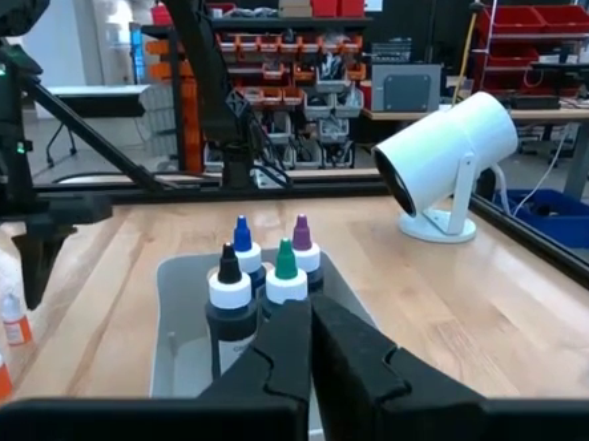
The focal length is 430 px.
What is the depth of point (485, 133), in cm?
51.5
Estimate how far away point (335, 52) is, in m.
2.091
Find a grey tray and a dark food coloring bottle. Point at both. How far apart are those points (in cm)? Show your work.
Grey tray: pixel (182, 352), depth ≈ 36.2 cm
Dark food coloring bottle: pixel (230, 308), depth ≈ 27.3 cm
Difference across the image ≈ 7.0 cm
Depth difference = 36.2 - 27.3 = 8.9 cm
Straight-line distance = sqrt(difference across the image^2 + depth difference^2) = sqrt(7.0^2 + 8.9^2) = 11.3 cm
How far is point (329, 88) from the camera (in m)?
2.124
